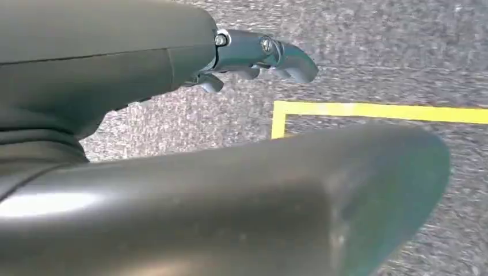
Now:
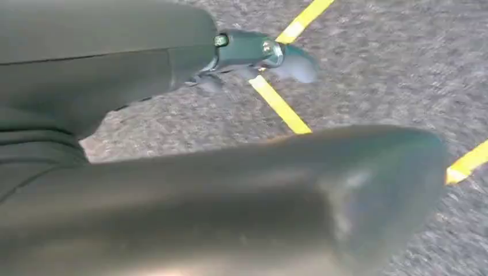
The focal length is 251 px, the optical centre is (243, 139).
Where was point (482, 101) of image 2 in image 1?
out of view
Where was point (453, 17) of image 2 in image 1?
out of view
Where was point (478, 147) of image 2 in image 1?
out of view
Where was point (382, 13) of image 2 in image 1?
out of view
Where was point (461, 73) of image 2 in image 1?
out of view
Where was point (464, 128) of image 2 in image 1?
out of view
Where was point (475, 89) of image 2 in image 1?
out of view
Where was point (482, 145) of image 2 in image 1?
out of view
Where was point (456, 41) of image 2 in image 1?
out of view
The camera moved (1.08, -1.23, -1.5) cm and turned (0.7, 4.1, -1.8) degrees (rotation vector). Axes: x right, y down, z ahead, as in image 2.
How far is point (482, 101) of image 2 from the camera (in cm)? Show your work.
In image 1: out of view, so can't triangulate
Estimated depth ≈ 64.1 cm
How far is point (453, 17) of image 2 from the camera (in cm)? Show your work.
In image 1: out of view, so can't triangulate
Estimated depth ≈ 65.6 cm
